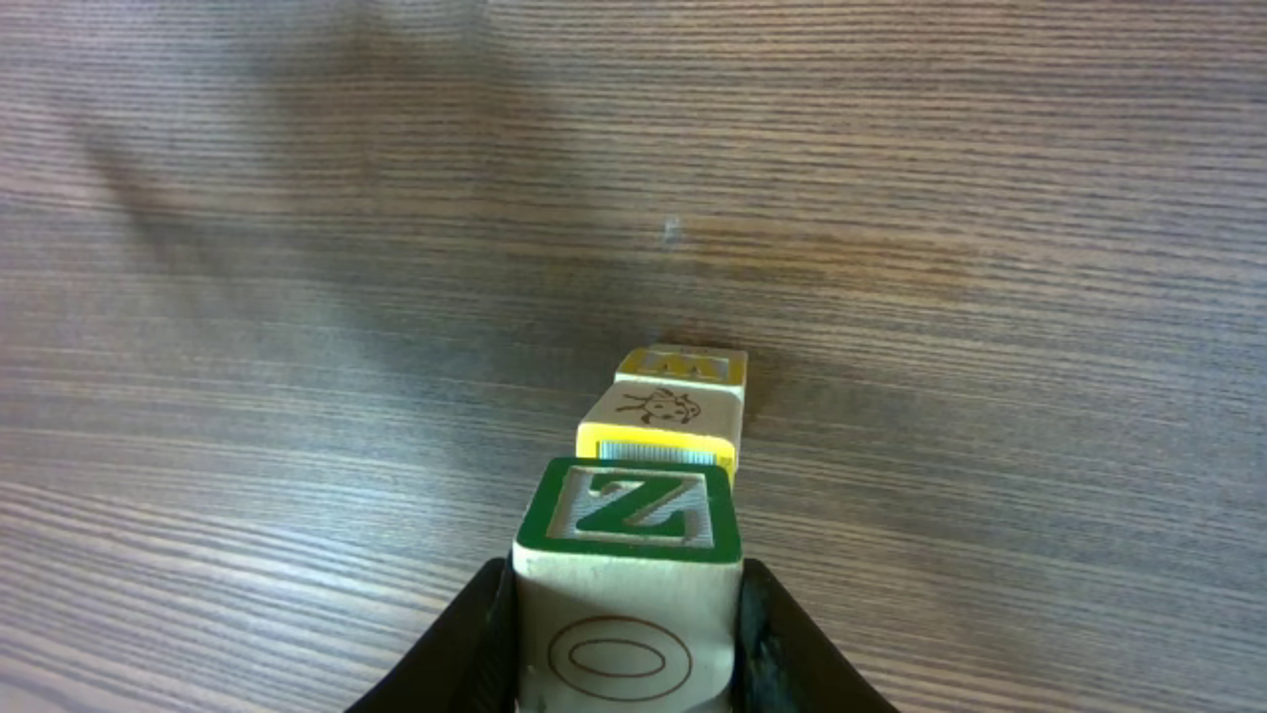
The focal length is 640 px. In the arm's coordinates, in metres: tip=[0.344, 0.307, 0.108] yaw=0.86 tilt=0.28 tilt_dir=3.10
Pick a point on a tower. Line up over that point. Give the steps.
Tower: pixel (664, 420)
Where the gripper would land: (626, 590)
Gap right in the image ≈ 0.001 m
Gap up in the image ≈ 0.016 m
Image right, in the arm's axes = (cos(yaw), sin(yaw)) = (cos(0.86), sin(0.86)) = (0.652, 0.758)
Image up, in the arm's axes = (-sin(yaw), cos(yaw)) = (-0.758, 0.652)
Move = gap right × image right + gap up × image up = 0.001 × (0.652, 0.758) + 0.016 × (-0.758, 0.652) = (-0.011, 0.011) m
Target = tip + move = (0.344, 0.307) + (-0.011, 0.011) = (0.333, 0.318) m
Distance to move = √((-0.011)² + 0.011²) = 0.016 m
Lined up already (within 0.02 m)? 0.016 < 0.02, so yes
